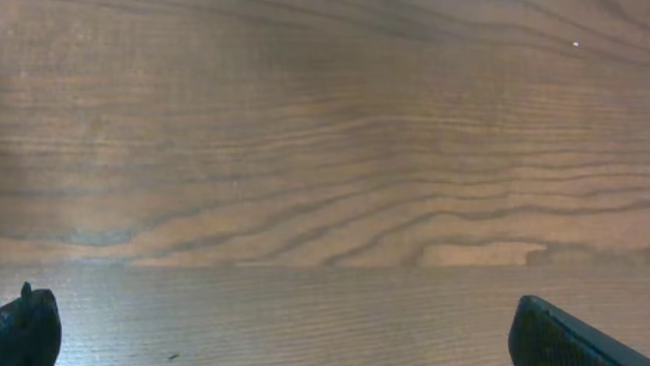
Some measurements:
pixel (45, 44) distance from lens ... 31.0 cm
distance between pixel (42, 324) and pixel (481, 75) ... 40.5 cm
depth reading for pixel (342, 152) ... 37.1 cm
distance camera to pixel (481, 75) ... 41.9 cm
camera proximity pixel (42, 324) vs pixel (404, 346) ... Pixel (42, 324)
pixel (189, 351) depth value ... 32.2 cm
